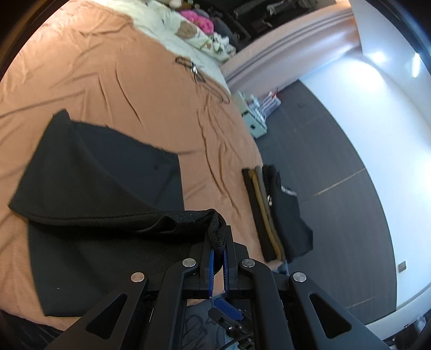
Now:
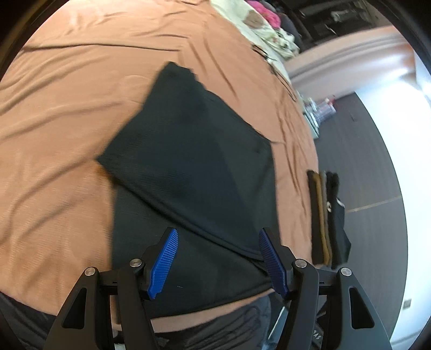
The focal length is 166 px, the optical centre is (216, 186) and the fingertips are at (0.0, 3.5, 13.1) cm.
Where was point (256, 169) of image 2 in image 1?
[154, 185]
